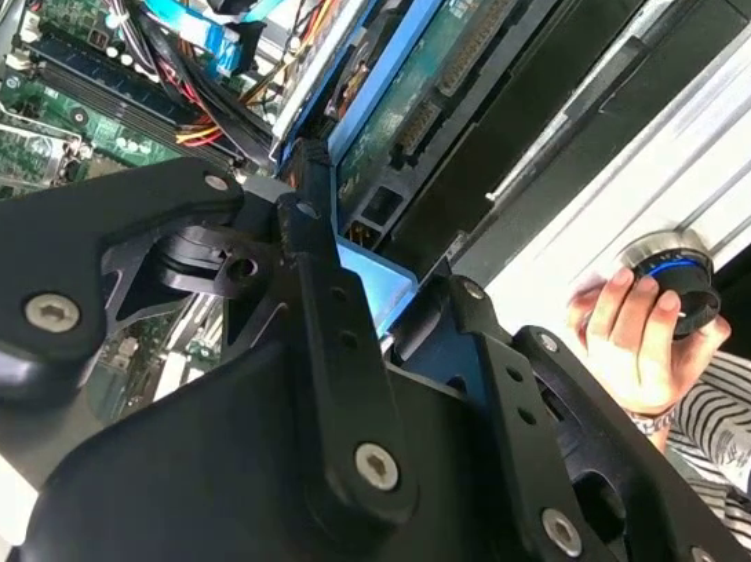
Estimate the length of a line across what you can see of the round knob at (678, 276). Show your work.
Physical span ≈ 7.5 cm
Edge pixels: (647, 233), (710, 318)
Span in pixels = sqrt((710 - 647)^2 + (318 - 233)^2) = 106 px
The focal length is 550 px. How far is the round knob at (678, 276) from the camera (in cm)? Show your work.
Depth = focal length * physical span / span in pixels = 550 * 7.5 / 106 = 38.9 cm
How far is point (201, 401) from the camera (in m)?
0.068
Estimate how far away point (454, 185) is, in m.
0.128
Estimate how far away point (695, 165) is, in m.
0.385
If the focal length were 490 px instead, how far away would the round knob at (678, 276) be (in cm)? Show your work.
Depth = focal length * physical span / span in pixels = 490 * 7.5 / 106 = 34.7 cm
